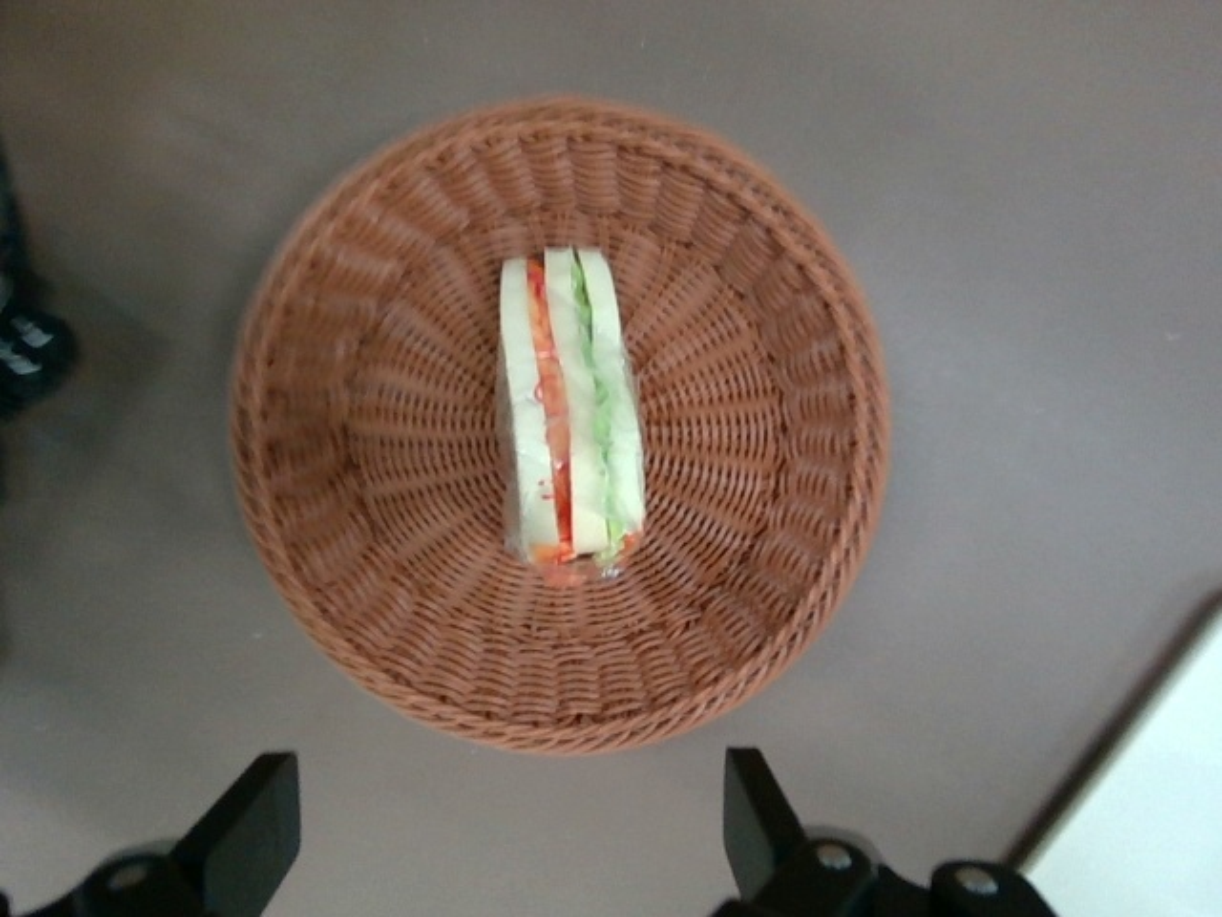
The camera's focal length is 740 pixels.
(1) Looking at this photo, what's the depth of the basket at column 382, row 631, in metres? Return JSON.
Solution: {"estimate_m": 0.360}
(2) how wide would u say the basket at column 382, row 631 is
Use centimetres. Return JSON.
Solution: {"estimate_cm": 29.1}
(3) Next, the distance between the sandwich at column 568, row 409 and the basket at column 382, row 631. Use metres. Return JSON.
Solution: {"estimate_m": 0.160}
